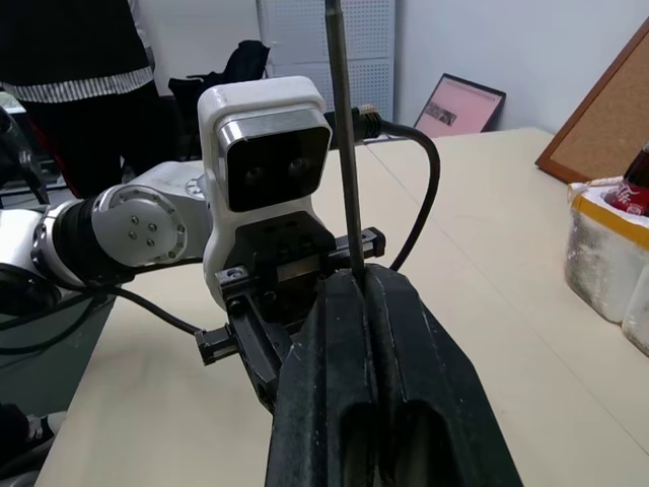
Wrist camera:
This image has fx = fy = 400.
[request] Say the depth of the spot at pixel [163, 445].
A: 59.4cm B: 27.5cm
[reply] B: 27.5cm
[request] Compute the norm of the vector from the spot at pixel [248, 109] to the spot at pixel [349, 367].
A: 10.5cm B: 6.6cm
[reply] A: 10.5cm
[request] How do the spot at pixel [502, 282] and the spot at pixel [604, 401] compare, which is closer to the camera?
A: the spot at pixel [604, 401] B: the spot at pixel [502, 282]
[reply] A: the spot at pixel [604, 401]
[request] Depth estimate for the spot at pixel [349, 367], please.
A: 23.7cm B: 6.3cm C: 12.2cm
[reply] B: 6.3cm
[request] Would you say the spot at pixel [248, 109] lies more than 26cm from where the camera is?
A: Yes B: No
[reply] B: No
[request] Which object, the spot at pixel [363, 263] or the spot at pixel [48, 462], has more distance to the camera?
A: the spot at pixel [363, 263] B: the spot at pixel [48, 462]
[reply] B: the spot at pixel [48, 462]
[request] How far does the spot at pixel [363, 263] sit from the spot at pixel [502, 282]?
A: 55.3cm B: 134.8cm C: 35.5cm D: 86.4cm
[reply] C: 35.5cm
